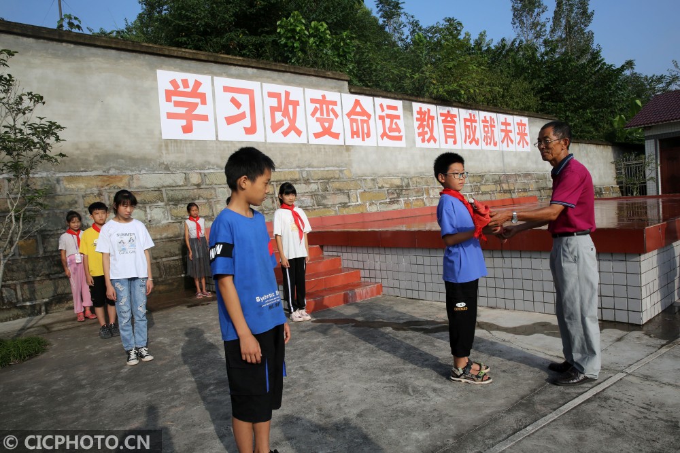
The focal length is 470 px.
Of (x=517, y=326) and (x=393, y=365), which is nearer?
(x=393, y=365)

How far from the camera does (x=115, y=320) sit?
6031mm

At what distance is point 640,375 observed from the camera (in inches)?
132

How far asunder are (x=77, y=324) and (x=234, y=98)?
15.5ft

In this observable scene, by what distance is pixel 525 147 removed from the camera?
1645cm

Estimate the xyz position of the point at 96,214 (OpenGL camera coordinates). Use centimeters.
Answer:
(-287, 14, -548)

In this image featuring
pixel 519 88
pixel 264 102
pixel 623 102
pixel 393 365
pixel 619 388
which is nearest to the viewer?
pixel 619 388

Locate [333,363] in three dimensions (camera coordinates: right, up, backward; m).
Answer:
(-0.06, -1.21, -4.12)

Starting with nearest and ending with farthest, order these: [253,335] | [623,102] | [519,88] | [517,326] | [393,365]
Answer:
[253,335] → [393,365] → [517,326] → [519,88] → [623,102]

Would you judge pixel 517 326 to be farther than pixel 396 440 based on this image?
Yes

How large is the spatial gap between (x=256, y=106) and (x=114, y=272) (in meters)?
5.30

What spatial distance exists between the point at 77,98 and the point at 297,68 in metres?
4.30

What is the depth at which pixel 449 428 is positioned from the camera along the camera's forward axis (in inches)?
111

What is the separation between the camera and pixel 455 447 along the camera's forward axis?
2596mm

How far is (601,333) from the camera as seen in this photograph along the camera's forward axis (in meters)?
4.41

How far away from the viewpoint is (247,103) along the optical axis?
29.3 feet

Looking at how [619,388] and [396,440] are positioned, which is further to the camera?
[619,388]

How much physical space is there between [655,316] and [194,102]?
7.44m

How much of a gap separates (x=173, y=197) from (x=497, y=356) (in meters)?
5.99

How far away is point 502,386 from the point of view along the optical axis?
133 inches

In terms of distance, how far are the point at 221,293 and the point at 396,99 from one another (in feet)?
34.6

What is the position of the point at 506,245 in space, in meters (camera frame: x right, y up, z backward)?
(1.93, -0.22, -5.42)

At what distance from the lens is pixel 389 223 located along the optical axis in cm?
1029
